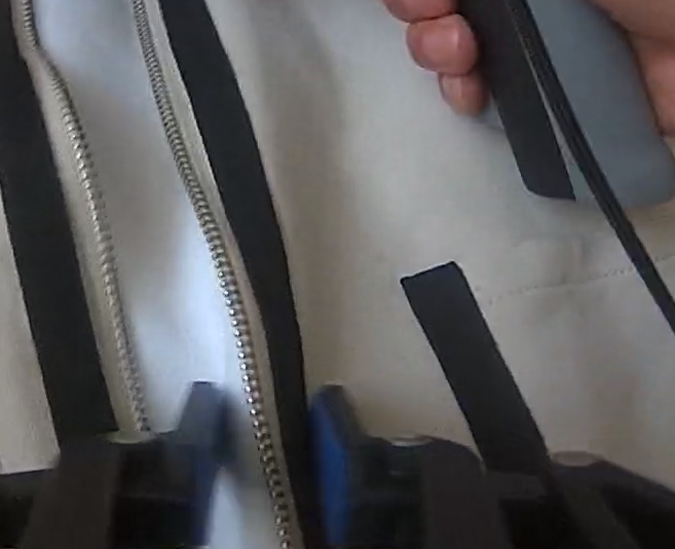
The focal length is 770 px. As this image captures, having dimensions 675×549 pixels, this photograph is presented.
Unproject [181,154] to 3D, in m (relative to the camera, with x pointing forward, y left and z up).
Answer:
(0.178, 0.037, 0.028)

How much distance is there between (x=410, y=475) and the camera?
3.87 inches

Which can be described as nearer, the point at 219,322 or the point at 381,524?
the point at 381,524

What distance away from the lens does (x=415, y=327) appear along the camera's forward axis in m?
0.180

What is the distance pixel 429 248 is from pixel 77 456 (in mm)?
120

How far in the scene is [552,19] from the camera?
0.174 metres

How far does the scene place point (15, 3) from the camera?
186mm

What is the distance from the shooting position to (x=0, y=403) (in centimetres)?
13.5

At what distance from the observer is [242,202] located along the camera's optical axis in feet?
0.568

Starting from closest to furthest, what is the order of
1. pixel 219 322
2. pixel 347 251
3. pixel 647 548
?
pixel 647 548 → pixel 219 322 → pixel 347 251

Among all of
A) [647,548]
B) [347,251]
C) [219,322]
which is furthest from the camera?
[347,251]

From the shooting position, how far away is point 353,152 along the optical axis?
0.201 metres

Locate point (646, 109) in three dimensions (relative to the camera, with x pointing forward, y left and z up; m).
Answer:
(0.175, -0.076, 0.039)

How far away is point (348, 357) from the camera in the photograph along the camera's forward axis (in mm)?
169

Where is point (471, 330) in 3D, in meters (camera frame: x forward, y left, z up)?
(0.185, -0.032, -0.014)

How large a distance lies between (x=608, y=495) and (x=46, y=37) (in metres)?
0.172

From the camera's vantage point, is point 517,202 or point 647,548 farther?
point 517,202

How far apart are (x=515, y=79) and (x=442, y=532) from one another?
145mm

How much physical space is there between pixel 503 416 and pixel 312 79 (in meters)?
0.103

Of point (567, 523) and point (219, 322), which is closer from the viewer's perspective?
point (567, 523)

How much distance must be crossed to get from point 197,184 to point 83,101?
0.123 feet

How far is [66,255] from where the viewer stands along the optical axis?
15.4 centimetres

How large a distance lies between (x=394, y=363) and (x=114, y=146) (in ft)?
0.270
